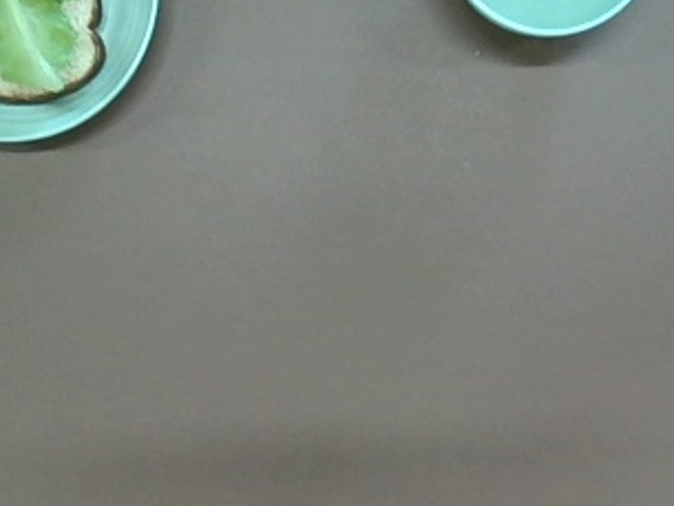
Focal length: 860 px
Prompt: The point at (140,1): less than 0.44m from camera?
(A) No
(B) Yes
Response: A

Prompt: Guess how far the point at (641,297) is from the lens.
(A) 0.58m
(B) 0.85m
(C) 0.40m
Response: A

Prompt: How far away from the viewer does the point at (343,465) sit?
(A) 1.15m
(B) 0.30m
(C) 0.59m
Response: C

Prompt: Depth to the point at (76,279), please.
(A) 0.59m
(B) 1.27m
Response: A

